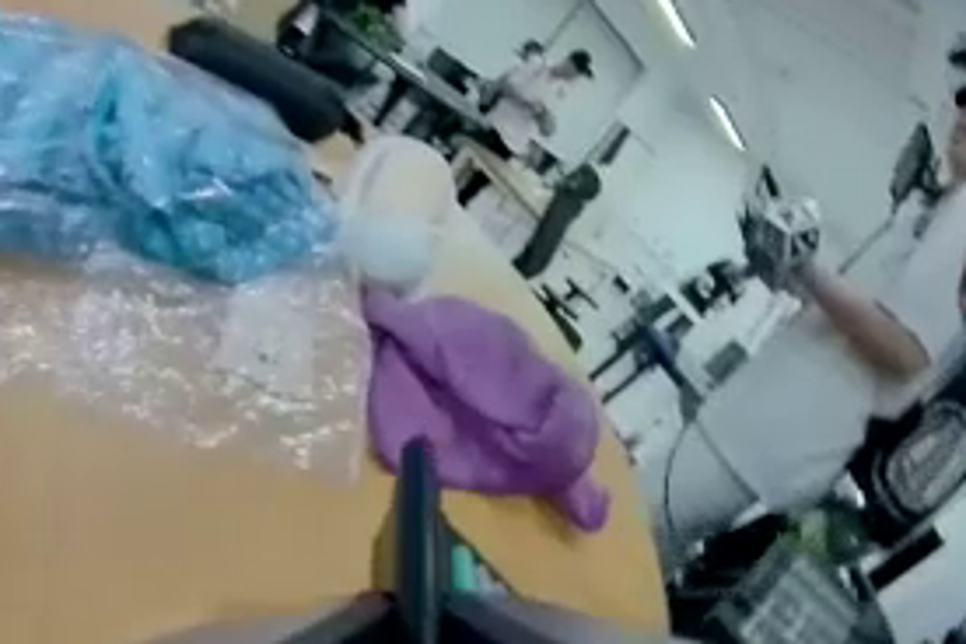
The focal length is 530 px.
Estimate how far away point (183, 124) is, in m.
0.24
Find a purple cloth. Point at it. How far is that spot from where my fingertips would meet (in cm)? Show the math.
Where the fingertips would meet: pixel (451, 576), depth ≈ 11.0 cm
Purple cloth: pixel (460, 376), depth ≈ 27.5 cm
Forward = object depth - fingertip depth = 27.5 - 11.0 = 16.5 cm
Right of the fingertips ≈ 1.6 cm
Down from the fingertips ≈ -3.1 cm
Total distance = √(forward² + right² + down²) = √(16.5² + 1.6² + (-3.1)²) = 16.9 cm
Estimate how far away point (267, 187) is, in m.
0.26
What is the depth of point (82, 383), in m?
0.17
